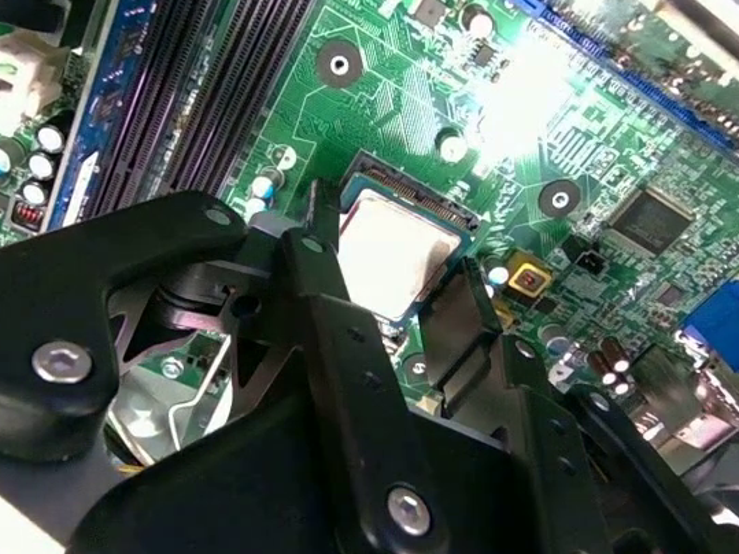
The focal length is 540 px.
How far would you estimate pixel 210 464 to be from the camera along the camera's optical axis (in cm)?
6.3

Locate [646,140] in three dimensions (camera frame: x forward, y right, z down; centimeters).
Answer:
(15.5, 7.8, -3.8)

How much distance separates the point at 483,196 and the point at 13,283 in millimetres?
125

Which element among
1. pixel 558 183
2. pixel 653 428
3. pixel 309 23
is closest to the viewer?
pixel 309 23

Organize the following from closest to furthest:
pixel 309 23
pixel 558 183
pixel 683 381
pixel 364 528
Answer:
1. pixel 364 528
2. pixel 309 23
3. pixel 558 183
4. pixel 683 381

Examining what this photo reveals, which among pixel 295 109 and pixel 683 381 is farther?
pixel 683 381

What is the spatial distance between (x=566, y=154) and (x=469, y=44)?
1.67 inches

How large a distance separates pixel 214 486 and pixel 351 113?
11.1 centimetres

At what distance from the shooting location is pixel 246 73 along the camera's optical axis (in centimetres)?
13.9

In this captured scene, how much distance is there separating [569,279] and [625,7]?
0.109m

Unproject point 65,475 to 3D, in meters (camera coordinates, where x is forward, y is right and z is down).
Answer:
(0.061, -0.035, 0.023)

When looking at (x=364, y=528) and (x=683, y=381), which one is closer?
(x=364, y=528)

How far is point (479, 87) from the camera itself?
0.476ft

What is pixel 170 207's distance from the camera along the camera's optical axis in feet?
0.326

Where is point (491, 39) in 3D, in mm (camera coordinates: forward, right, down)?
(139, 31, -60)

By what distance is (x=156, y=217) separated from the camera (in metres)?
0.095

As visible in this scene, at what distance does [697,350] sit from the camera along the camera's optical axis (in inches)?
7.53

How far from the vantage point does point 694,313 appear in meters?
0.186

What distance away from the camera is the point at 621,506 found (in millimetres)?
104

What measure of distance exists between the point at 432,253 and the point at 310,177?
0.136 feet

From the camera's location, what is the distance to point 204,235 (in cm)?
9.8

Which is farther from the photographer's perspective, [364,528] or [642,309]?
[642,309]

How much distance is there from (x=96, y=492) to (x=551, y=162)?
0.140m
